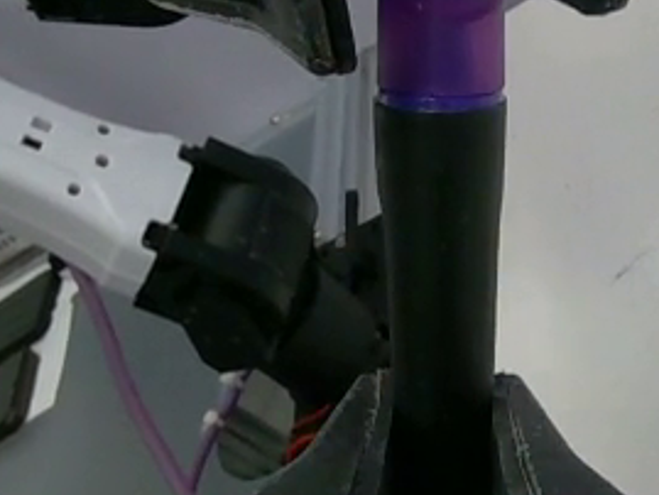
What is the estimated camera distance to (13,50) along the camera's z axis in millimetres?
750

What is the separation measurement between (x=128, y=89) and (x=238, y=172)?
1.191 ft

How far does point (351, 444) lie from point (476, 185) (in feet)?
0.11

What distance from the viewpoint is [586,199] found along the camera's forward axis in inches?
19.59

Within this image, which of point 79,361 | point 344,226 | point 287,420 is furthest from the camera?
point 79,361

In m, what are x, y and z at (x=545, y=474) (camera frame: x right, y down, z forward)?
(0.022, 0.023, 0.095)

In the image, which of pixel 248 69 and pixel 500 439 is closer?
pixel 500 439

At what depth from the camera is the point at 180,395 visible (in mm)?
646

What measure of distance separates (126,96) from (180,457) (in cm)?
31.4

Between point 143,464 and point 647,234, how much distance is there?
34.9 centimetres

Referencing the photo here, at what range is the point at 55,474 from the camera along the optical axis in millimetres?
684

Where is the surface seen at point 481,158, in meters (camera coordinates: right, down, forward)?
(0.017, -0.010, 0.109)

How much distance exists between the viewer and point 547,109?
561mm

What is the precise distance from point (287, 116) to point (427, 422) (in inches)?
25.62

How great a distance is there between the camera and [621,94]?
52.6cm

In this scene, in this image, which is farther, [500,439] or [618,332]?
[618,332]

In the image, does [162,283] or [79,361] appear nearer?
[162,283]

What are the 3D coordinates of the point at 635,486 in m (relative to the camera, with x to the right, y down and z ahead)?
(0.126, 0.099, 0.386)

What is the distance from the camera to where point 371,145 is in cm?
65.2

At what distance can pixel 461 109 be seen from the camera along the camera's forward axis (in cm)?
10.7

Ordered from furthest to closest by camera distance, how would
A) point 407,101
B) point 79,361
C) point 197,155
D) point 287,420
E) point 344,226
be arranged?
1. point 79,361
2. point 344,226
3. point 287,420
4. point 197,155
5. point 407,101

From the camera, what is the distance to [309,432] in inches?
20.37

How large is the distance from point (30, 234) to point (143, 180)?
0.176ft
